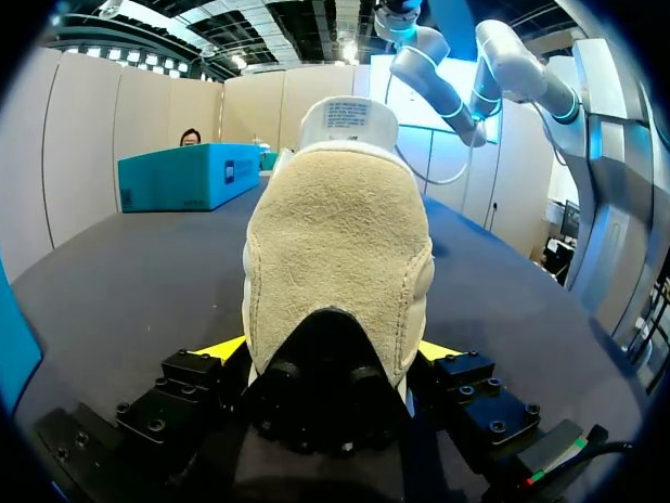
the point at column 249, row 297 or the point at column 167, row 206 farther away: The point at column 167, row 206.
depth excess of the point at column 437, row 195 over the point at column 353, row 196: 2.01 m.
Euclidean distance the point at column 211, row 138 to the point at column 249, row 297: 3.04 m.
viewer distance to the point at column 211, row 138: 2.30 m.
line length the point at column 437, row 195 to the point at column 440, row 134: 0.62 m.
